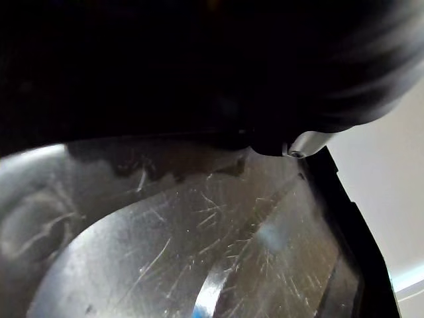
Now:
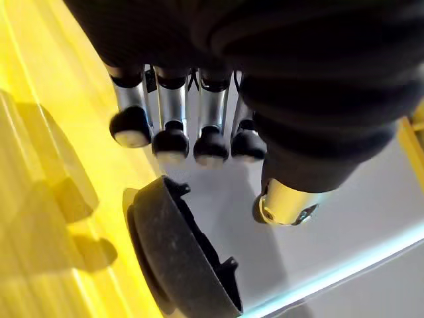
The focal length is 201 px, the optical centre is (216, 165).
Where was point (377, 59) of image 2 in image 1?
on the gripper
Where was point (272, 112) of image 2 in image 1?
on the gripper
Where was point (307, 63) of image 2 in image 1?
on the gripper
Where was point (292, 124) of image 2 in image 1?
on the gripper
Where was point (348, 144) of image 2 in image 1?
on the gripper
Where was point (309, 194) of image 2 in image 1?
on the gripper
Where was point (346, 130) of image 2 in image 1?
on the gripper
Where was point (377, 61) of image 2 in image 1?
on the gripper
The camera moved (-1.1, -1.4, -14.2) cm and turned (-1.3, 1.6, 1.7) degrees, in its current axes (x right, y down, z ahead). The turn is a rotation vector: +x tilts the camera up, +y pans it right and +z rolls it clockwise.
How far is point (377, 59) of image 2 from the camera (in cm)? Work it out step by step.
Match in image 1: it moves with the camera, so can't triangulate
Depth by eye ≈ 4.2 cm
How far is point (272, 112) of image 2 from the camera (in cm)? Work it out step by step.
Match in image 1: it moves with the camera, so can't triangulate
Depth by eye ≈ 6.0 cm
